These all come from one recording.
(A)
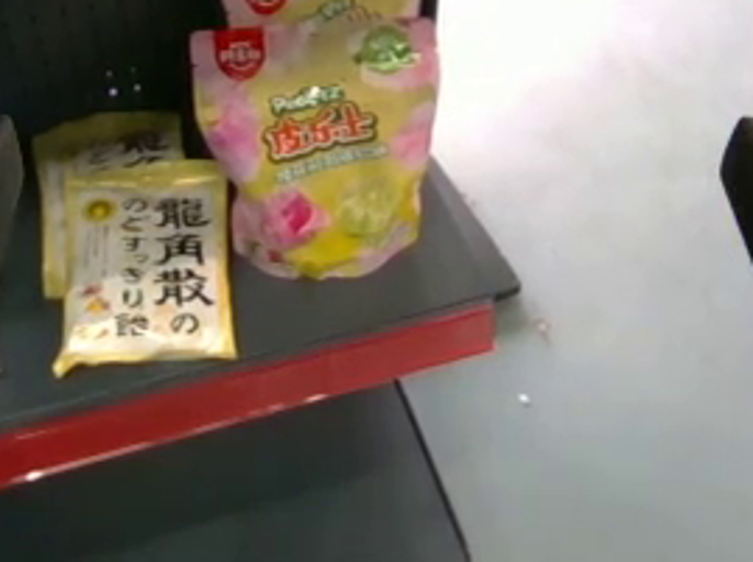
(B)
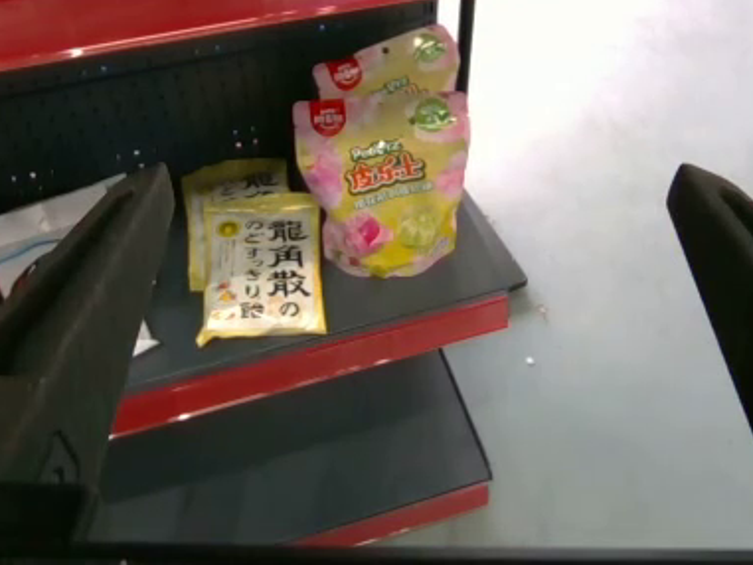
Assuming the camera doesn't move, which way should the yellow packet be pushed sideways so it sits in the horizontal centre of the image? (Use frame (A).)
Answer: right
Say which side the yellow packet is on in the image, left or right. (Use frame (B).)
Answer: left
